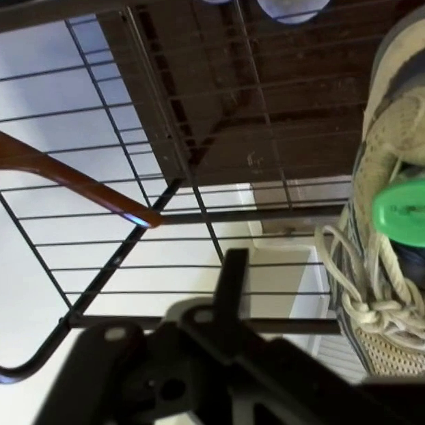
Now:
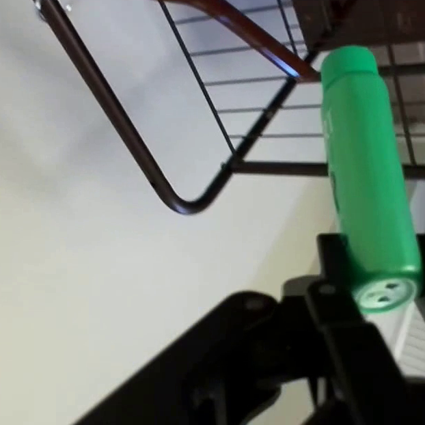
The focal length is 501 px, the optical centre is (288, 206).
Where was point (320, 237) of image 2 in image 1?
moved
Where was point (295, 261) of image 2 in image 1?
hidden
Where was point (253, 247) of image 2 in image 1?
hidden
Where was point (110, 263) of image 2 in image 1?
out of view
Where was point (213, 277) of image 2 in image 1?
hidden
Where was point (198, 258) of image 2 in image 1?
hidden
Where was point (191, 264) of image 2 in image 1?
hidden
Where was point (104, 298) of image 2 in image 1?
out of view
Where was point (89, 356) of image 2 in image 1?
out of view
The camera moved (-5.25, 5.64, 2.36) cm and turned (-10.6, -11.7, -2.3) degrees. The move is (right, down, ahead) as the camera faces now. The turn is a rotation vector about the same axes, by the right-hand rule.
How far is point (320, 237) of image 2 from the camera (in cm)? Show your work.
In image 1: it moved, so can't triangulate
Depth ≈ 16.3 cm
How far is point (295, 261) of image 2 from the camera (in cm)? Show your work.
In image 1: hidden, so can't triangulate
Depth ≈ 135.6 cm
